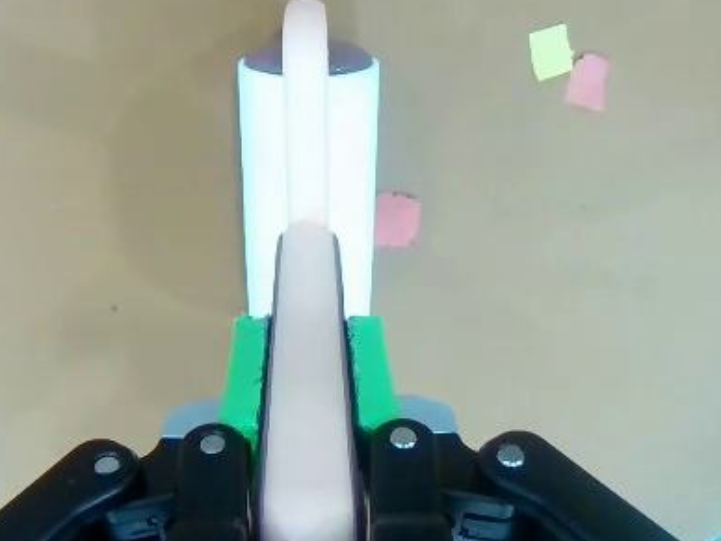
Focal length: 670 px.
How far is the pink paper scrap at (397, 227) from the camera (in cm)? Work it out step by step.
Real span: about 2.2 cm
Edges: (396, 247), (399, 193)
Apparent span = sqrt((399 - 396)^2 + (247 - 193)^2) = 54 px
Depth = focal length * real span / apparent span = 670 * 2.2 / 54 = 27.3 cm
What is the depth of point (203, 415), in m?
0.119
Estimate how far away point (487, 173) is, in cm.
26.9
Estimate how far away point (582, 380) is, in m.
0.333
